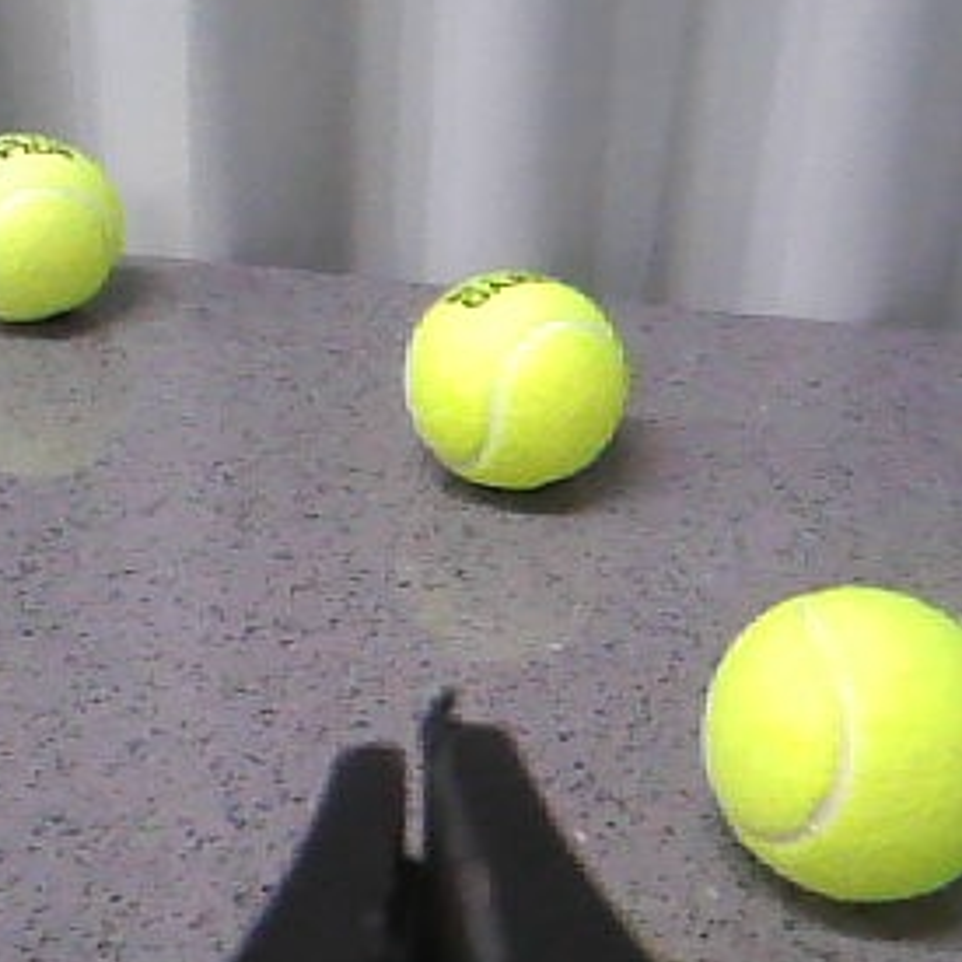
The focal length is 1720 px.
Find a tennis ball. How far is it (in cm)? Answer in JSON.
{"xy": [862, 739], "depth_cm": 35.0}
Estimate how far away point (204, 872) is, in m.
0.382
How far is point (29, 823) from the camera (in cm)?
39.3
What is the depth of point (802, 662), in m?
0.363
